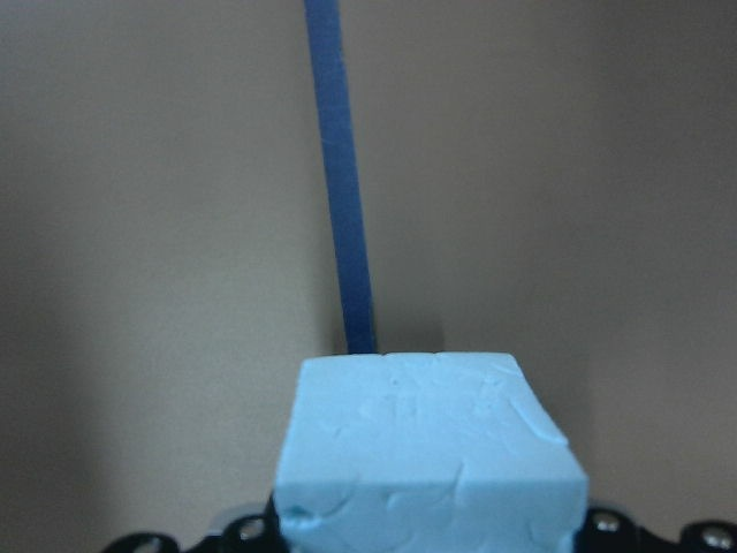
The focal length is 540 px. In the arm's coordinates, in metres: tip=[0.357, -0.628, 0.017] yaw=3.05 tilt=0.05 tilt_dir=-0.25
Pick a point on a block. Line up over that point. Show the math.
Block: at (416, 452)
Spot straight below the gripper: (409, 441)
Error right in the image ~ 0.001 m
Error up in the image ~ 0.027 m (measured in the arm's xy plane; from this camera angle, the point appears below the landing spot)
Image right, in the arm's axes = (cos(yaw), sin(yaw)) = (cos(3.05), sin(3.05)) = (-0.996, 0.091)
Image up, in the arm's axes = (-sin(yaw), cos(yaw)) = (-0.091, -0.996)
Move = error right * image right + error up * image up = 0.001 * (-0.996, 0.091) + 0.027 * (-0.091, -0.996) = (-0.003, -0.027) m
New position = tip + move = (0.357, -0.628) + (-0.003, -0.027) = (0.354, -0.655) m
Distance to move = sqrt((-0.003)**2 + (-0.027)**2) = 0.027 m
Lined up before moving (within 0.02 m)? 0.027 >= 0.02, so no
